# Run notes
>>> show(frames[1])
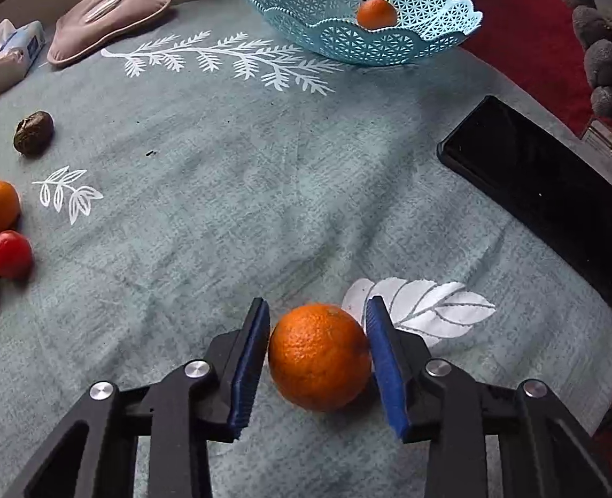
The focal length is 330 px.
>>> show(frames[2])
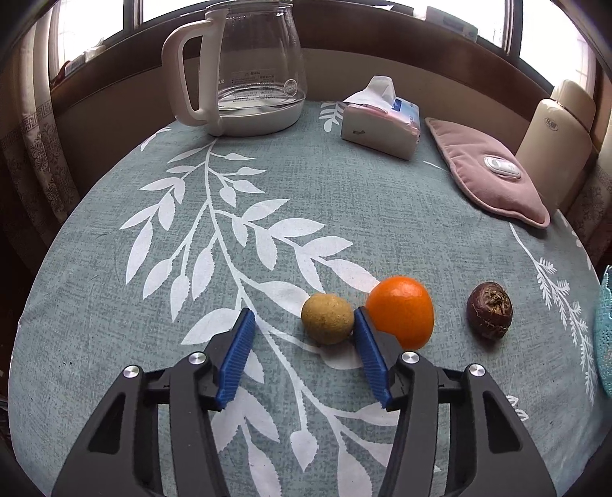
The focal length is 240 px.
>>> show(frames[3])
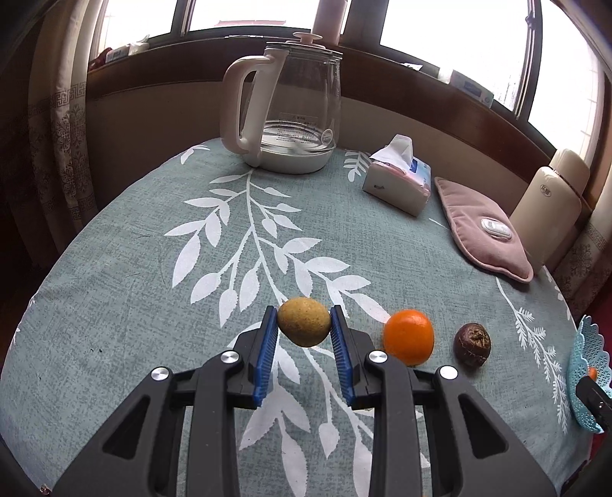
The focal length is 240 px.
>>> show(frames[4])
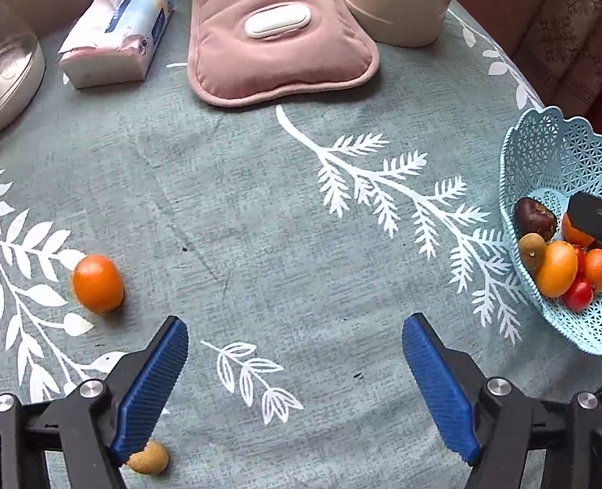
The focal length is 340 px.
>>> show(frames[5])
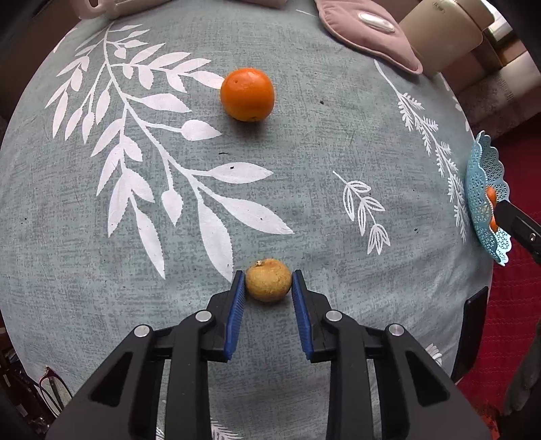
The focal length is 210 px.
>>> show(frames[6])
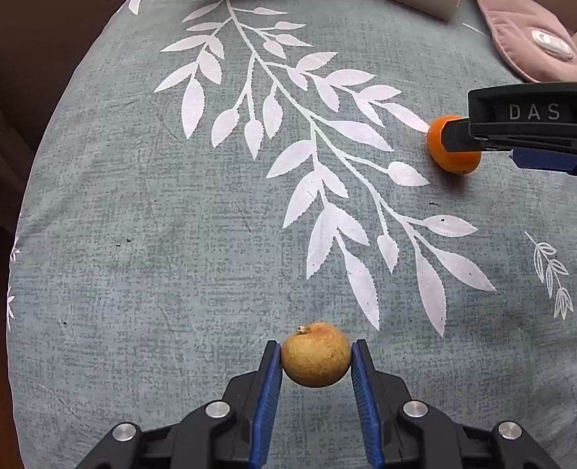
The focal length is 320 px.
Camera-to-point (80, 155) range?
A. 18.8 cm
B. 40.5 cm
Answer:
A. 18.8 cm
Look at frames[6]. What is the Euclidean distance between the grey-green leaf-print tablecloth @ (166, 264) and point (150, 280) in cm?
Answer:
1.3 cm
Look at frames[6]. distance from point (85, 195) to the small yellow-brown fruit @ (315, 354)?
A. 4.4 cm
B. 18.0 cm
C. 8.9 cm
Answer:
B. 18.0 cm
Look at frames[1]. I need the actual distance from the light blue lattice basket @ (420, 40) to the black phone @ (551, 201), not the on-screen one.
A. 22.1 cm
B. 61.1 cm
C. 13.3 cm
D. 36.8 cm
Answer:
C. 13.3 cm
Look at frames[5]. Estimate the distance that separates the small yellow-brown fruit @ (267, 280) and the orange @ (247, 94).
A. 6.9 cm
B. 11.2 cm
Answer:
B. 11.2 cm
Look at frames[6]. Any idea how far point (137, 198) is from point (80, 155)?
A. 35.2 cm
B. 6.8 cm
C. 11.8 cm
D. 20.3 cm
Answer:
B. 6.8 cm
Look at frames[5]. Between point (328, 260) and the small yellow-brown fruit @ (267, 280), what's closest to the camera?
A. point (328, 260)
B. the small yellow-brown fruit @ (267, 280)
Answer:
B. the small yellow-brown fruit @ (267, 280)
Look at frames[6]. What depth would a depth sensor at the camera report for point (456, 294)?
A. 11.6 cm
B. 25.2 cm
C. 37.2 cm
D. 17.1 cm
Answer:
D. 17.1 cm
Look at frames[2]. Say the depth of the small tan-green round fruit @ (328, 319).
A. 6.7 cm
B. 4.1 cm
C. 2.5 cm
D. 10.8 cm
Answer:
D. 10.8 cm
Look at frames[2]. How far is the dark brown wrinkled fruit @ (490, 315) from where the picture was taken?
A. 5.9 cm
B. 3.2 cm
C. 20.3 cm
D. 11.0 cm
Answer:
D. 11.0 cm
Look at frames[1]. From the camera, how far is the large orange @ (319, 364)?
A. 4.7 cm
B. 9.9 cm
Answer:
B. 9.9 cm
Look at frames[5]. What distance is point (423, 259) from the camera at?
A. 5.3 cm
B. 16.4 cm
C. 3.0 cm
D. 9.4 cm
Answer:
B. 16.4 cm
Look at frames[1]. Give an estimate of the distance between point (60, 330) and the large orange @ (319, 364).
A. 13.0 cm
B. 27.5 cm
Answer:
A. 13.0 cm
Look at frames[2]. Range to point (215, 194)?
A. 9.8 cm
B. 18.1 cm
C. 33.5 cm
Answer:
B. 18.1 cm
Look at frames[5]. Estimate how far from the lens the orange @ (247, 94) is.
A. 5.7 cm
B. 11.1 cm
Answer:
B. 11.1 cm
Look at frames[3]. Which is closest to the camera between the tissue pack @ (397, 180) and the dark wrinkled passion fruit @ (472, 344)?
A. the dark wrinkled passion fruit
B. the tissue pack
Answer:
A. the dark wrinkled passion fruit
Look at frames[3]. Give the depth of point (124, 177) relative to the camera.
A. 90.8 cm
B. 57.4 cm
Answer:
B. 57.4 cm
